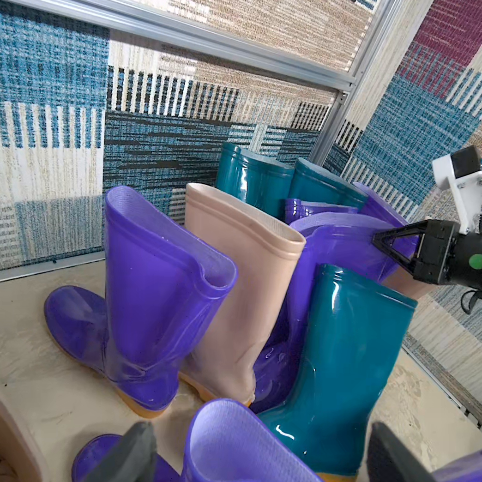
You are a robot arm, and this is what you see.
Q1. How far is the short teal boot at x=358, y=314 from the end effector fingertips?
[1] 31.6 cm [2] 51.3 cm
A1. [1]

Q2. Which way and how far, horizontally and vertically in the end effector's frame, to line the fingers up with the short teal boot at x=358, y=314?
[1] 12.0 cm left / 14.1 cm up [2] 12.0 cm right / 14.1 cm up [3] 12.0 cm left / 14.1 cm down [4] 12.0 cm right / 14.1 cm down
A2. [4]

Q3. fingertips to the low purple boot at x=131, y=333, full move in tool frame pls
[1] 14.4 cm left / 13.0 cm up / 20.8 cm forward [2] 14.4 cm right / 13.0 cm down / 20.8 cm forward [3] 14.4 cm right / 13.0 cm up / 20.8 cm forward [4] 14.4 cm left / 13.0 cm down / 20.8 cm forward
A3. [4]

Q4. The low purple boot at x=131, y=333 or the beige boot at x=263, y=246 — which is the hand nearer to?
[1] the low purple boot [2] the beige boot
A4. [2]

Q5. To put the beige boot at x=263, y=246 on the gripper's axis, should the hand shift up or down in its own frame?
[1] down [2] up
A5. [1]

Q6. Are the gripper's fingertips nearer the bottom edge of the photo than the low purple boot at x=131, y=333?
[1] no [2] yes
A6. [2]

